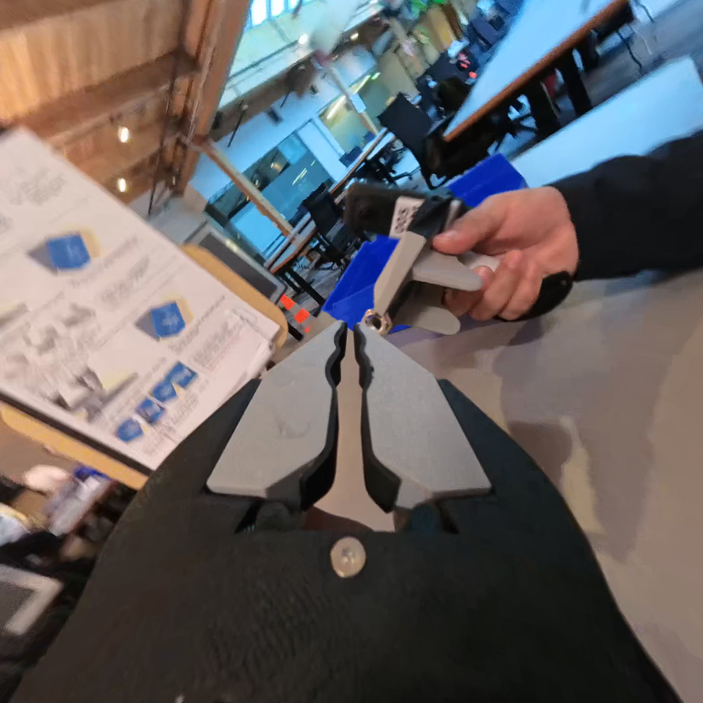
farther from camera: the spot at (365, 456) or the spot at (226, 608)?

It's the spot at (365, 456).

Depth estimate for the spot at (398, 136), please. I need it in metres.

Roughly 2.08 metres.

Which of the printed instruction sheet at (114, 304) and the spot at (23, 39) is the camera farther from?

The spot at (23, 39) is deeper.

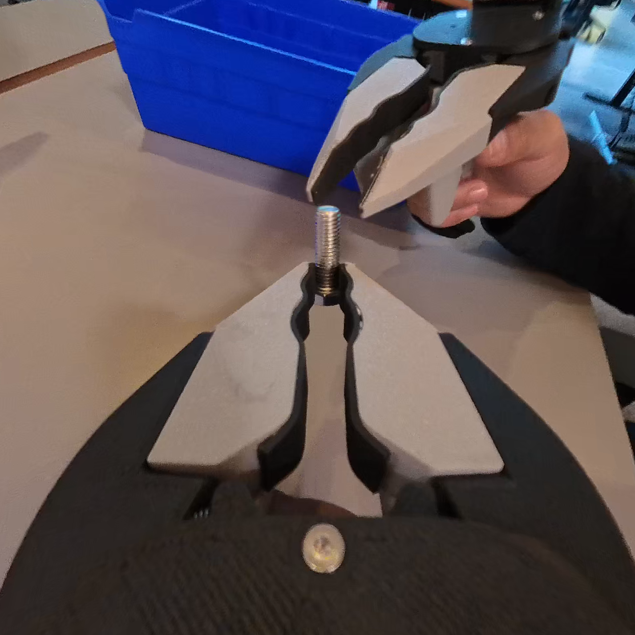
farther from camera: the grey desk at (85, 264) or the threaded bolt at (326, 236)?

It's the grey desk.

Depth estimate for the spot at (416, 200), please. I need it in metres.

Roughly 0.23 metres.

Which of the spot at (366, 512) and the spot at (353, 187) is the camera farther from?

The spot at (353, 187) is deeper.

